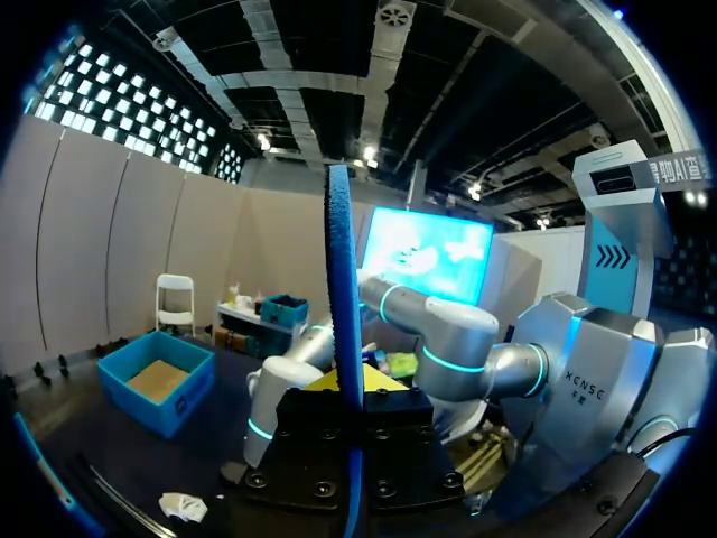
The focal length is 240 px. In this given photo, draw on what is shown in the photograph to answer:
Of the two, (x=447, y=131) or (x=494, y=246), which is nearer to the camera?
(x=494, y=246)

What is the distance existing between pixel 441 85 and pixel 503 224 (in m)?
5.253

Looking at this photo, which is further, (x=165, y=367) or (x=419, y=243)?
(x=419, y=243)

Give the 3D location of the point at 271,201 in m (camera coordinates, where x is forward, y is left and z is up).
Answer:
(2.498, 0.971, 0.838)

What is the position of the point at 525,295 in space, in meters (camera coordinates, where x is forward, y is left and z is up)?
(2.362, -2.073, -0.255)

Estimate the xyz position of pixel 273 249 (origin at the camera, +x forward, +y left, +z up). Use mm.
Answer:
(2515, 920, 279)

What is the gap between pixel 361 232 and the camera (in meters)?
2.360

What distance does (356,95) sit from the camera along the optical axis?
12.641ft

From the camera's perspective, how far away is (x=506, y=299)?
7.438 ft

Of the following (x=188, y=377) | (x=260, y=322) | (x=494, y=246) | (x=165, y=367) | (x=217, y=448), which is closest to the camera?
(x=217, y=448)

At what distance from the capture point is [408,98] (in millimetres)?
3682

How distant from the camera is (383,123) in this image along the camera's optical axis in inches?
185.99

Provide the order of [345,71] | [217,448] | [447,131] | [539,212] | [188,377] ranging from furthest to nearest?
[539,212] > [447,131] > [345,71] > [188,377] > [217,448]

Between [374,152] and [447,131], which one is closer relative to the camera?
[447,131]

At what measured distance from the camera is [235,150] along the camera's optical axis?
6.117 meters

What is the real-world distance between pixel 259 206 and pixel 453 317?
2.667 meters

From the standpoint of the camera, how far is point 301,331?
6.405 ft

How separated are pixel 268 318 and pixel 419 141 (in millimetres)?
5393

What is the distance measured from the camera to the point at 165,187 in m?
1.697

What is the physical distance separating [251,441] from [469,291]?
172.8 centimetres

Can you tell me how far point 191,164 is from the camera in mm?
4795

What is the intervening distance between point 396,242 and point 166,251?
2339mm

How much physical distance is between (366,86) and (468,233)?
368.6cm
